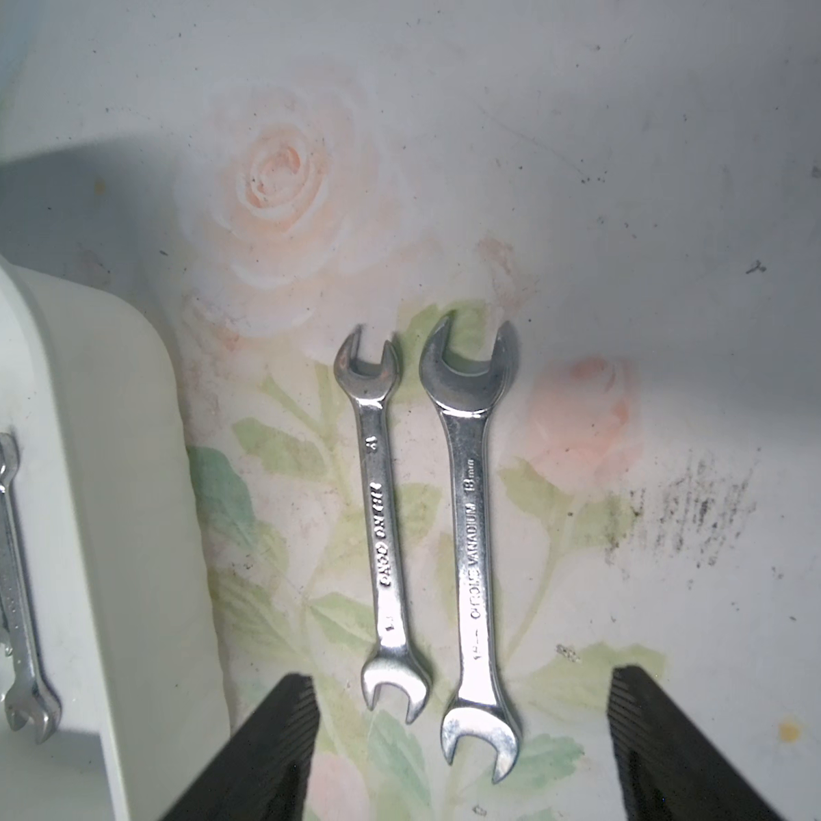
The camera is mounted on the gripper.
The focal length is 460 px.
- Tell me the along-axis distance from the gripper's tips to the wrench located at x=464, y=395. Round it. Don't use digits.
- ten centimetres
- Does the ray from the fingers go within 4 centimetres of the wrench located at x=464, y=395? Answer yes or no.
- yes
